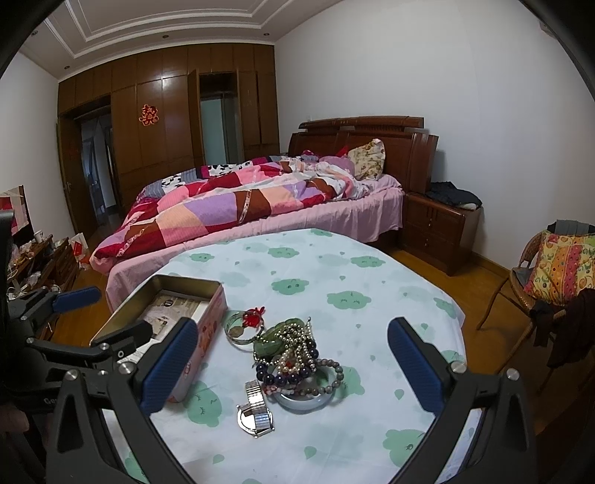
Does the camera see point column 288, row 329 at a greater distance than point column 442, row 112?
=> No
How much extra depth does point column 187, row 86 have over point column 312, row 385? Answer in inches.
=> Approximately 84.9 inches
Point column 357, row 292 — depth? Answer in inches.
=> Approximately 14.4 inches
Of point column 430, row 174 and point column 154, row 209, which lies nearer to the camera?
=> Point column 154, row 209
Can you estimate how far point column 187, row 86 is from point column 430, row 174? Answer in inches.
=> Approximately 128.6 inches
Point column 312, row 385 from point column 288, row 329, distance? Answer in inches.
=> Approximately 3.0 inches
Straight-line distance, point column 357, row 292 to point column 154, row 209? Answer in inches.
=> Approximately 48.2 inches
